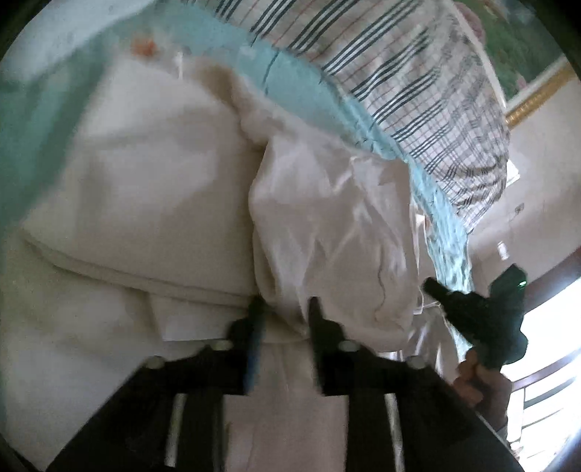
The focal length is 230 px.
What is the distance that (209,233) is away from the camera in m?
0.148

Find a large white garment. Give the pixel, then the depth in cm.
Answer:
(142, 203), 12.5 cm

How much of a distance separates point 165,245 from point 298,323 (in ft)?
0.335

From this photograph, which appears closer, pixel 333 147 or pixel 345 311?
pixel 345 311

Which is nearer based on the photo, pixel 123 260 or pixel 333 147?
pixel 123 260

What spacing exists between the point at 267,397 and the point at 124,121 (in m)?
0.221

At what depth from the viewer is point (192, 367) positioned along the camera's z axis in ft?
0.224

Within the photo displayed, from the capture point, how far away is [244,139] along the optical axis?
193 millimetres

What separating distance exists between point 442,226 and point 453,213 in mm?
189

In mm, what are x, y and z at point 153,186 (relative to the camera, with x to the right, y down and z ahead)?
(-94, -35, 132)

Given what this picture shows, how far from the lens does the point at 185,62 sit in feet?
0.570

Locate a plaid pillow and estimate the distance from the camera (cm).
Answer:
(417, 70), 31.1 cm

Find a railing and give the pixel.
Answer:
[552,368]

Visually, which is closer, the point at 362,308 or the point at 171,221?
the point at 171,221

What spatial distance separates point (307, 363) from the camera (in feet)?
0.510

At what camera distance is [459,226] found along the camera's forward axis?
26.12 inches

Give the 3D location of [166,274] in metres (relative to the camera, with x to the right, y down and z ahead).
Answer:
(-0.075, 0.023, 0.121)

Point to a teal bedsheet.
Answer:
(39, 119)

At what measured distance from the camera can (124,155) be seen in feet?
0.393

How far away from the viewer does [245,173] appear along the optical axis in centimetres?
18.1

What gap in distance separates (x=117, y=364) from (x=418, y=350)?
1.085 ft
